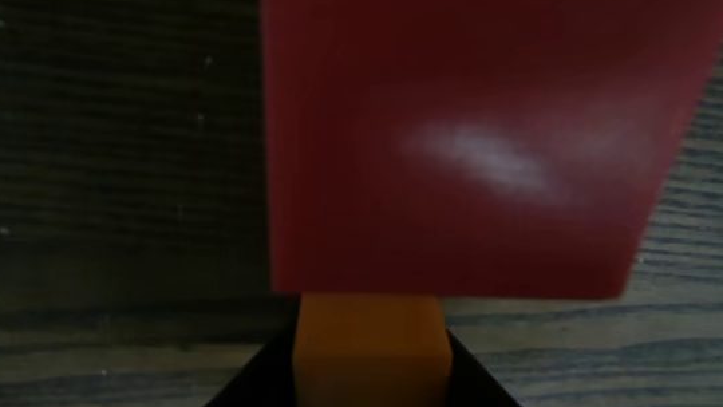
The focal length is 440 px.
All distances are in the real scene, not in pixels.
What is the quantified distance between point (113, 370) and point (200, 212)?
5.1 cm

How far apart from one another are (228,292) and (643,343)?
0.323 feet

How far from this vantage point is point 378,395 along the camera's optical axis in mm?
73

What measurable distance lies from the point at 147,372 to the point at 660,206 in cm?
12.1

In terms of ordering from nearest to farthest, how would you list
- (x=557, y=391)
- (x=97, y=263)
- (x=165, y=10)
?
(x=165, y=10)
(x=97, y=263)
(x=557, y=391)

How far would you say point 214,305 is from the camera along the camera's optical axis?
97mm

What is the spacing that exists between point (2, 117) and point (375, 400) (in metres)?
0.08

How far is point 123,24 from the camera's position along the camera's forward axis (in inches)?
2.74

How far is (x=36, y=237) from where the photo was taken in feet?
0.29

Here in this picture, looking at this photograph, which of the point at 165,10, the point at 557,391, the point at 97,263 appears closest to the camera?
the point at 165,10

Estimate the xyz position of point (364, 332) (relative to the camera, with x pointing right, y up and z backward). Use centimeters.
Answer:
(0.1, -2.2, -7.5)

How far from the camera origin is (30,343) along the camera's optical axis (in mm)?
100

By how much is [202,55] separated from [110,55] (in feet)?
0.05

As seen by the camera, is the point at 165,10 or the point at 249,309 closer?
the point at 165,10

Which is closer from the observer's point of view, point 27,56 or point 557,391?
point 27,56

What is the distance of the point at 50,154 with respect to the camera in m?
0.08

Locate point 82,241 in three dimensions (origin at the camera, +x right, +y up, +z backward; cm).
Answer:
(-5.7, -0.8, -8.8)

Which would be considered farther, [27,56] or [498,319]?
[498,319]

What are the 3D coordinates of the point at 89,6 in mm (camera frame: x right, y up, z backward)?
(-44, 32, -68)

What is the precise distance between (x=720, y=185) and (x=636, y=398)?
0.06 metres

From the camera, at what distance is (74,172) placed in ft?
0.27

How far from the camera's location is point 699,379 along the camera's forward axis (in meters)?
0.11

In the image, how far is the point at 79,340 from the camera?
10.0 cm
